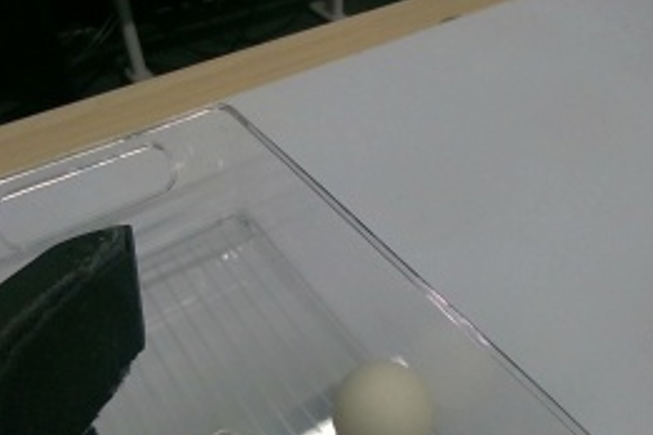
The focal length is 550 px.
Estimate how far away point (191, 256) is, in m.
0.31
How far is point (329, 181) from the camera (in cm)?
36.0
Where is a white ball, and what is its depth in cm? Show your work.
Position in the image: (384, 403)
Opposite edges: (334, 415), (431, 415)
Size in pixels = 431 - 334 = 97 px
Real size ≈ 3.8 cm
Depth = focal length × real size / size in pixels = 550 × 3.8 / 97 = 21.5 cm
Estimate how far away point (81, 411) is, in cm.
6.8
